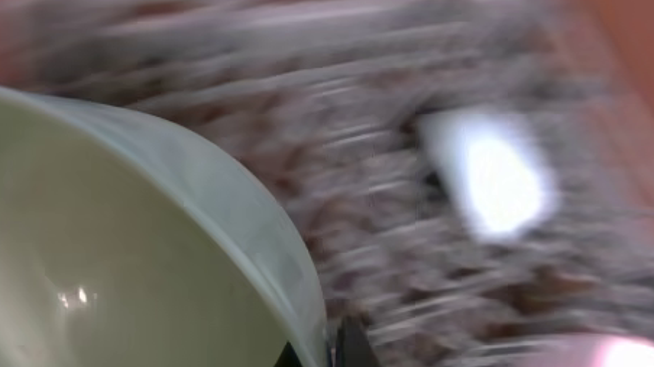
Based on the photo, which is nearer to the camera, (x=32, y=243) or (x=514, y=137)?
(x=32, y=243)

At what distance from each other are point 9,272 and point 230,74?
11.58 inches

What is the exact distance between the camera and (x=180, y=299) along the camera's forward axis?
13.3 cm

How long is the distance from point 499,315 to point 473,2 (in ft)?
0.98

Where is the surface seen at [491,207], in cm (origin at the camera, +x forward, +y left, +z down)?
(42.2, -14.7, 2.1)

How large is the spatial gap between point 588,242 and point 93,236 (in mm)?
439

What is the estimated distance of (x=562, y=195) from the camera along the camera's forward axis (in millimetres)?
443

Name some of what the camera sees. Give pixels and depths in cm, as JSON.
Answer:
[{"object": "mint-green bowl", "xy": [48, 262], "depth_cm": 13.1}]

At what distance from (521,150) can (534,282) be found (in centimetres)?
12.2

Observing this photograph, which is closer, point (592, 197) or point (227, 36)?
point (227, 36)

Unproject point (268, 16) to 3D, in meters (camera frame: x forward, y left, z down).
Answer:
(0.416, 0.052, -0.148)

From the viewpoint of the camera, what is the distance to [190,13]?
0.41m

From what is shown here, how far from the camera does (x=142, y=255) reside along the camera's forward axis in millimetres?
132

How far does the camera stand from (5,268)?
0.415ft

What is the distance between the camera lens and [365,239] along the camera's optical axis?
0.39 m

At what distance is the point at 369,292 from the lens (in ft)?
1.22

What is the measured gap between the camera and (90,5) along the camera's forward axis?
15.81 inches
